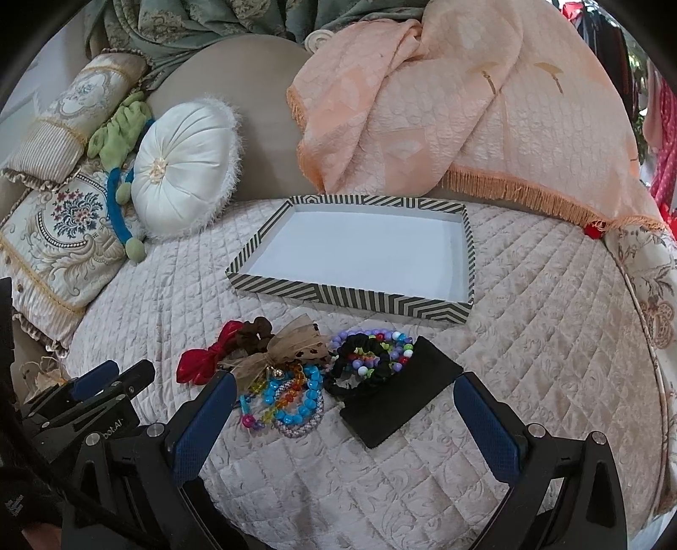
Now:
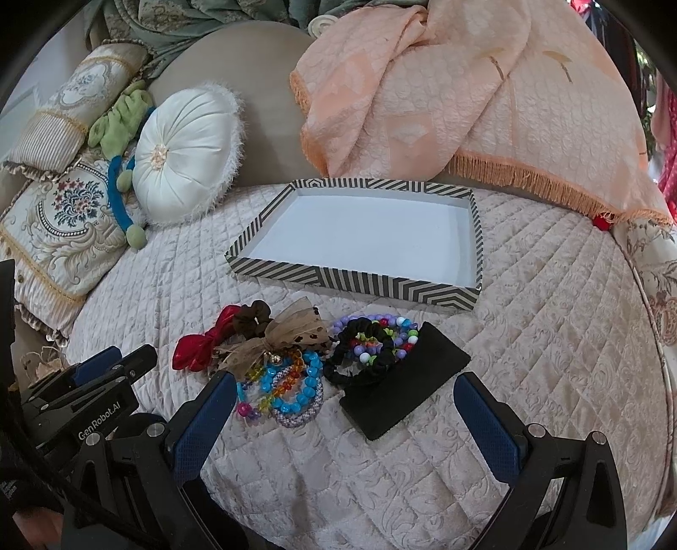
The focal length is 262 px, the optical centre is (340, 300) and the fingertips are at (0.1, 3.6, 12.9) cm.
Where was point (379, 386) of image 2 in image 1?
[377, 397]
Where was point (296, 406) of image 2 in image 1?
[298, 418]
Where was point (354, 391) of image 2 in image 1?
[353, 402]
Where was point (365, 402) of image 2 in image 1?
[364, 412]
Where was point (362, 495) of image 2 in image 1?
[362, 499]
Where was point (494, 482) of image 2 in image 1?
[491, 483]
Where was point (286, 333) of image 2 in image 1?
[287, 348]
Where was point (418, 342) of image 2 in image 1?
[413, 356]
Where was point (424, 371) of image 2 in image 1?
[419, 382]
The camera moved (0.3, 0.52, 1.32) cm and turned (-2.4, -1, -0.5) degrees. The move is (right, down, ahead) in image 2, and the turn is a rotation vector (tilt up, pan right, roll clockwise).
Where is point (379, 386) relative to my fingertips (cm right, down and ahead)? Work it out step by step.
In image 1: (377, 397)
Lens distortion: small
Without the rotation = (377, 397) rotated by (2.4, 1, 0.5) degrees = (380, 385)
Disparity in x = 380 - 379 = 1 px, too small to triangulate
Depth by eye ~ 19.6 cm
Right of the camera ~ 3.1 cm
Down from the camera ~ 6.7 cm
From the fingertips = (right, down, depth) - fingertips = (3.1, 6.7, 19.6) - (0.1, 3.6, 12.9) = (3.0, 3.1, 6.7) cm
Between the fingers? no
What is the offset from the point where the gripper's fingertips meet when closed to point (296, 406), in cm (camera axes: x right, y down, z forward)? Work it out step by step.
In image 1: (298, 418)
Lens distortion: small
Without the rotation = (298, 418) rotated by (2.4, 1, 0.5) degrees = (302, 404)
Disparity in x = 302 - 296 = 6 px, too small to triangulate
Depth by eye ~ 21.3 cm
Right of the camera ~ -3.9 cm
Down from the camera ~ 9.3 cm
From the fingertips = (right, down, depth) - fingertips = (-3.9, 9.3, 21.3) - (0.1, 3.6, 12.9) = (-4.0, 5.7, 8.4) cm
Between the fingers? no
